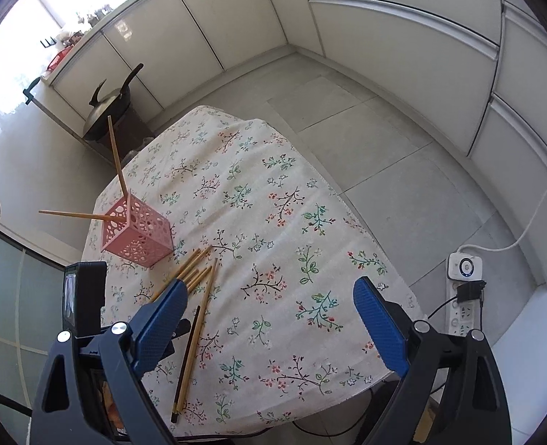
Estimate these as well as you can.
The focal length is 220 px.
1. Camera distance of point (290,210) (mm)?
about 295 millimetres
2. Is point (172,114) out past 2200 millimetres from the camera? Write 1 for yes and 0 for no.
0
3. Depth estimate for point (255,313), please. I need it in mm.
about 251 millimetres
